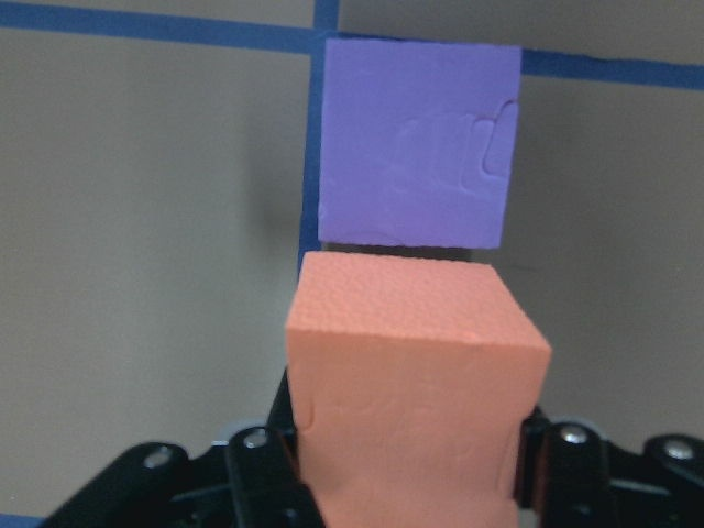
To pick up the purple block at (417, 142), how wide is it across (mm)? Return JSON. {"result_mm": 58}
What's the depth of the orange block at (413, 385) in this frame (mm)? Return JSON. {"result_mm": 117}
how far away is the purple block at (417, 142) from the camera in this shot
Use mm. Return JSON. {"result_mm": 155}
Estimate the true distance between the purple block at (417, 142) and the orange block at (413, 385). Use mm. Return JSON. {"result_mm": 75}
